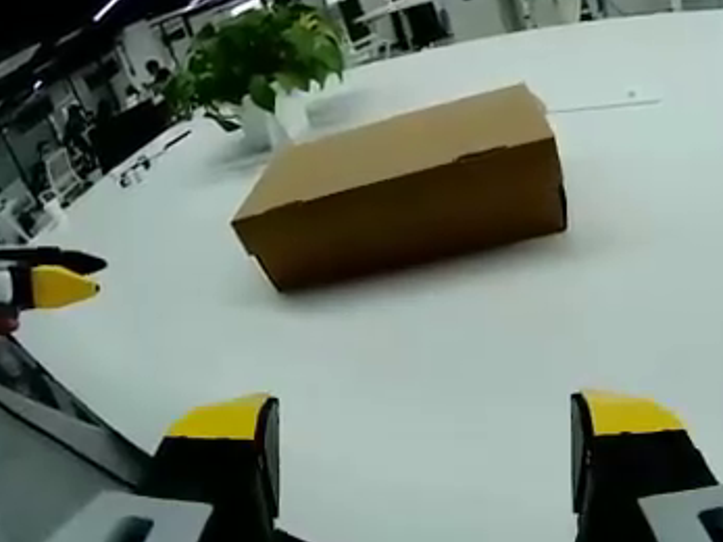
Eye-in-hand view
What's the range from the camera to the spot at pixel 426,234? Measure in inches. Estimated at 15 inches.
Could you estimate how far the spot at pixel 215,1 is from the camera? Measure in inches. Roughly 202 inches.
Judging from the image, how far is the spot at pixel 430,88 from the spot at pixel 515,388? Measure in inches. ~28 inches
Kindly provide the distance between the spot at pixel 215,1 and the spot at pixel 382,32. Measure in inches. Roughly 106 inches.
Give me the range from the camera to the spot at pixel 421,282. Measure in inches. It's about 15 inches away.
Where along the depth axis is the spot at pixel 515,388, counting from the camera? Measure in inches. I'd estimate 10 inches.
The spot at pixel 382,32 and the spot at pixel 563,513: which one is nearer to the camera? The spot at pixel 563,513 is nearer the lens.
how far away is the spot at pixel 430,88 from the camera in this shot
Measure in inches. The depth is 32 inches.
